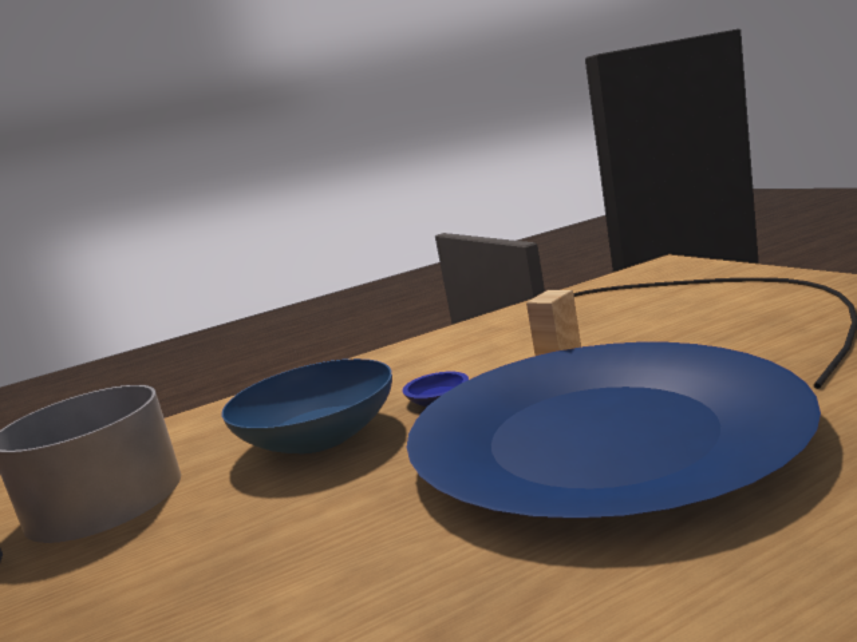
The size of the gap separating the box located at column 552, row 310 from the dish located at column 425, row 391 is 61 mm.
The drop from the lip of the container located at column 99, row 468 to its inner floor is 59 mm.
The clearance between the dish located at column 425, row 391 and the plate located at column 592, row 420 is 11 mm.
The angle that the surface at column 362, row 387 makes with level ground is 46 degrees.
